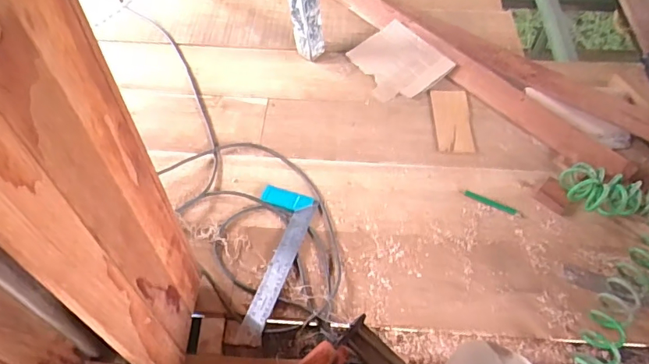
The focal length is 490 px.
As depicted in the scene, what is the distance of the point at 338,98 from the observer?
1.106 metres

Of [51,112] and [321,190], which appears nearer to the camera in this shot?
[51,112]

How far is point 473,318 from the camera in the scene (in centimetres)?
83.4

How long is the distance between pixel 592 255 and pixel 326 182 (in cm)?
50.2

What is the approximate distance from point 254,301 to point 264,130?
15.25 inches

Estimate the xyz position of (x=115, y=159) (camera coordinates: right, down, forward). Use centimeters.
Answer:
(-21.7, -2.4, 50.4)

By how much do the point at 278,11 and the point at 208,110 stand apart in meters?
0.351

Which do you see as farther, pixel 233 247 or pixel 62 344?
pixel 233 247

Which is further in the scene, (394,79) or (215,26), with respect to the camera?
(215,26)

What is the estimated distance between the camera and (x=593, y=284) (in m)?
0.852

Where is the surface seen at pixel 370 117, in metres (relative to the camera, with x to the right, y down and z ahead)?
(0.100, -0.142, 1.069)

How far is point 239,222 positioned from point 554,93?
2.341 feet

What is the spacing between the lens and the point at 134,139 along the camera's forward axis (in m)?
0.541

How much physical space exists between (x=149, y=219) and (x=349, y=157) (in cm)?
50.3

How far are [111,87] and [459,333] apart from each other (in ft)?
2.166

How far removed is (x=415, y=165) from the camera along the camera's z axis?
99.9 cm

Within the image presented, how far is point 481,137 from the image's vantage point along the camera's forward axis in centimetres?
102.9

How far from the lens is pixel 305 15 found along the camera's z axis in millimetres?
1054

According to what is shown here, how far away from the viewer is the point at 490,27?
45.53 inches

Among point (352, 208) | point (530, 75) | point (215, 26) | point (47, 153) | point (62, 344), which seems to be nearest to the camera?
point (47, 153)

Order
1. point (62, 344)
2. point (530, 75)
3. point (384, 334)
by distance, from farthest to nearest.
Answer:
point (530, 75)
point (384, 334)
point (62, 344)

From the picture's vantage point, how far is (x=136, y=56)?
1.146m

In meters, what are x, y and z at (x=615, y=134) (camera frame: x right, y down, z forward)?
(0.588, -0.096, 0.996)
